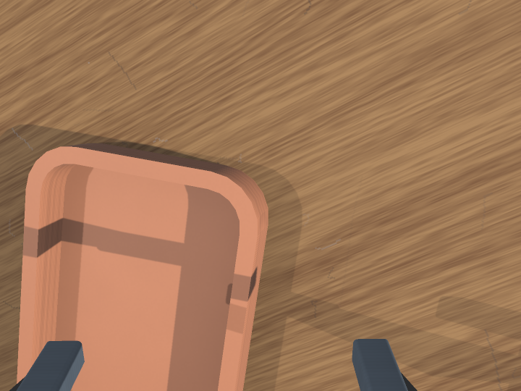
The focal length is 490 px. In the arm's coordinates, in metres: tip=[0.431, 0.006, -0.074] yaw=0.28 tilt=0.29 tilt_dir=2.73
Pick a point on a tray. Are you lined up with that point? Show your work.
Tray: pixel (141, 268)
Spot straight below the gripper: (243, 310)
Gap right in the image ≈ -0.040 m
Gap up in the image ≈ 0.006 m
Image right, in the arm's axes = (cos(yaw), sin(yaw)) = (cos(0.28), sin(0.28)) = (0.961, 0.276)
Image up, in the arm's axes = (-sin(yaw), cos(yaw)) = (-0.276, 0.961)
Move = gap right × image right + gap up × image up = -0.040 × (0.961, 0.276) + 0.006 × (-0.276, 0.961) = (-0.040, -0.005) m
New position = tip + move = (0.431, 0.006) + (-0.040, -0.005) = (0.391, 0.001) m
Distance to move = √((-0.040)² + (-0.005)²) = 0.040 m
Lined up (within 0.02 m)? 0.040 ≥ 0.02, so no
